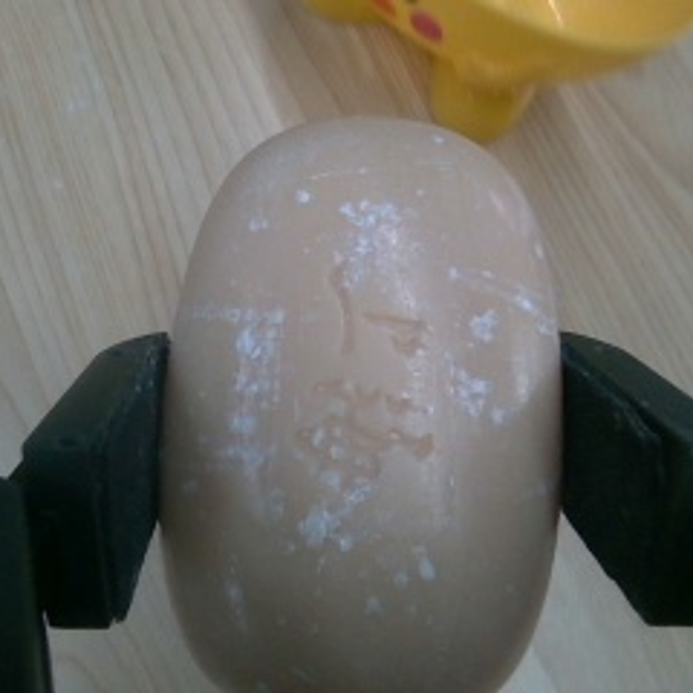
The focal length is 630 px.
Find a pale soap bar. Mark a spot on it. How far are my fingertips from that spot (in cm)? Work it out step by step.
Where the fingertips would meet: at (354, 382), depth ≈ 11.2 cm
Pale soap bar: at (362, 431), depth ≈ 6.8 cm
Ahead = object depth - fingertip depth = 6.8 - 11.2 = -4.4 cm
Right of the fingertips ≈ -0.3 cm
Down from the fingertips ≈ 0.3 cm
Total distance = √(ahead² + right² + down²) = √((-4.4)² + (-0.3)² + 0.3²) = 4.4 cm
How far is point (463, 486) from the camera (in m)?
0.067
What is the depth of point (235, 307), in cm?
7.5
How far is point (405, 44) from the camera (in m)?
0.205
